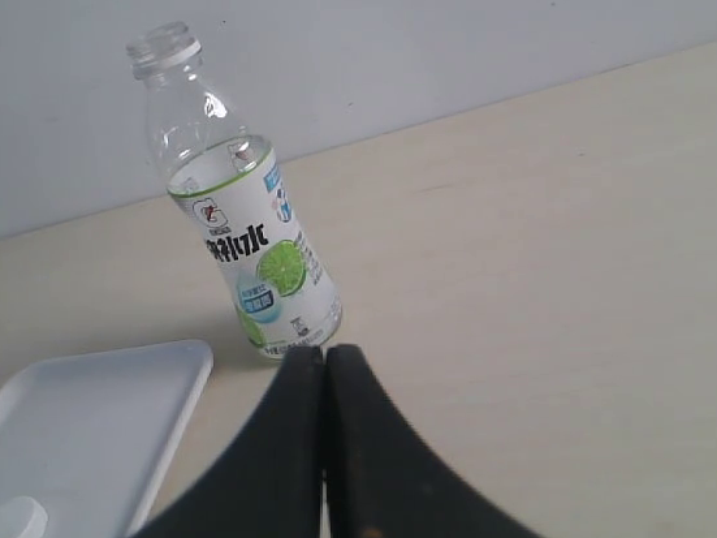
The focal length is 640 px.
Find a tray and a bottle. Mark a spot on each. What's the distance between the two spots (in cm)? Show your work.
Tray: pixel (99, 408), depth ≈ 47.1 cm
Bottle: pixel (238, 232), depth ≈ 39.4 cm
Offset in the image plane ≈ 17.1 cm
Depth offset = 47.1 - 39.4 = 7.7 cm
Straight-line distance = sqrt(offset in the image plane^2 + depth offset^2) = sqrt(17.1^2 + 7.7^2) = 18.8 cm
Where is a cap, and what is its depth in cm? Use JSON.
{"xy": [11, 525], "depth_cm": 38.9}
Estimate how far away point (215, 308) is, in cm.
52.5
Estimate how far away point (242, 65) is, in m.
0.668
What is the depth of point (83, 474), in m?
0.422
